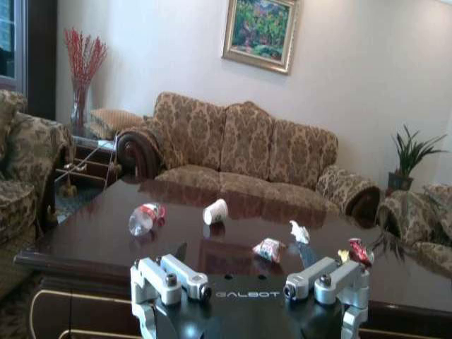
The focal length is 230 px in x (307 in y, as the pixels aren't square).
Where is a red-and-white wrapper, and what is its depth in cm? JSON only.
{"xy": [269, 248], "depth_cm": 82.4}
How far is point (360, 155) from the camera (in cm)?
293.7
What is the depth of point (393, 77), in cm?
284.6
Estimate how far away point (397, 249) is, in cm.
122.6
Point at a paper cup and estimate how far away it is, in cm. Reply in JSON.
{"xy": [215, 213], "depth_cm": 100.8}
